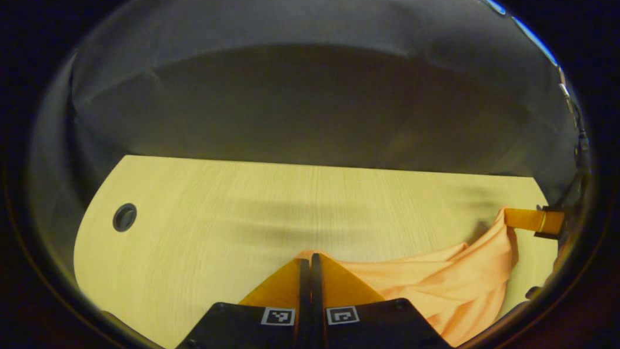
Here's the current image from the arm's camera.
- Give me the depth of the surface at <309, 216>. Use cm.
= 24.3
- Measure how far the surface at <461, 199> and the surface at <292, 36> are from each other. Use cm.
= 40.6
- is the surface at <327, 62> further away than 12 centimetres from cam
True or false?
= true
- Between the surface at <292, 36> and the surface at <461, 199>, which is further from where the shot was taken?
= surface at <461, 199>
- Distance of the surface at <263, 165> from camera < 13 centimetres? True or false?
= false
- distance from camera to the surface at <348, 209>? Use cm.
= 25.7
- From where this photo was taken, how far away is the surface at <190, 233>? Use cm.
= 19.9
- Say how far the surface at <309, 216> is from the surface at <348, 209>. Use cm.
= 5.7
